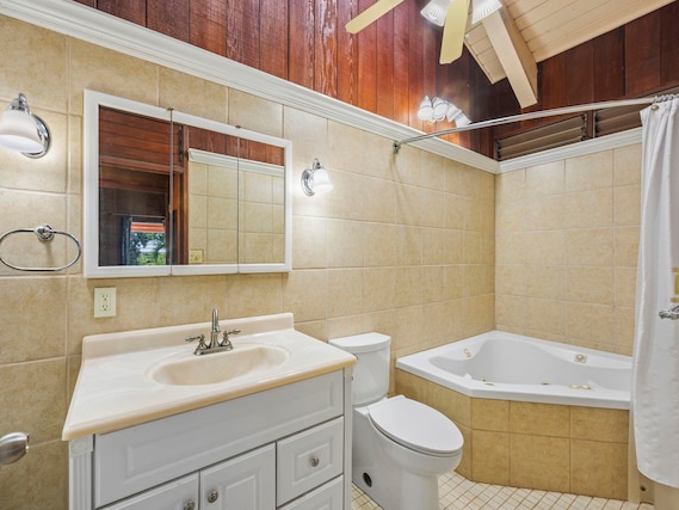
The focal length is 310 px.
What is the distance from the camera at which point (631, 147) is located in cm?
236

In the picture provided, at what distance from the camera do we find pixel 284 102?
1.63 metres

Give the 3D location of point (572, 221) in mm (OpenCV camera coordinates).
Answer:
(1859, -269, 2629)

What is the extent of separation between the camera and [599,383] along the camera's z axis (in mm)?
2330

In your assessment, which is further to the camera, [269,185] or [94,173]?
[269,185]

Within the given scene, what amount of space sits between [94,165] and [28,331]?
0.62m

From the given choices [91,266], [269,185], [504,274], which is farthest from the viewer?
[504,274]

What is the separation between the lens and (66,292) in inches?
42.8

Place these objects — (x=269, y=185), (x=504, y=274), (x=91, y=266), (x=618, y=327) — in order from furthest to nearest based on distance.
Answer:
(x=504, y=274), (x=618, y=327), (x=269, y=185), (x=91, y=266)

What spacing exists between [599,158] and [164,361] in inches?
125

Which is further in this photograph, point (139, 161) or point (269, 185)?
point (269, 185)

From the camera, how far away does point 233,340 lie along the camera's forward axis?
4.63ft

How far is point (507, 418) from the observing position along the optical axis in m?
1.83

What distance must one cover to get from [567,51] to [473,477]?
316 centimetres

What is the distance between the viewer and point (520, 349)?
9.00 ft

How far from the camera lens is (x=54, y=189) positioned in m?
1.07

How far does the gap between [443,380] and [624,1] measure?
2742 mm

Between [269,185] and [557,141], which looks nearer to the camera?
[269,185]

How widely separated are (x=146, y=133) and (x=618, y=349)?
10.8 feet

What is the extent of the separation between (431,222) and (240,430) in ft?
6.41

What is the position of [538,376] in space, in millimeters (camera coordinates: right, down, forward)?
(1591, 978, 2614)

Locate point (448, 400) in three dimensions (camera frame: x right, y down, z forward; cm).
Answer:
(65, 89, 195)

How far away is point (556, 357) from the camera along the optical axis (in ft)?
8.38
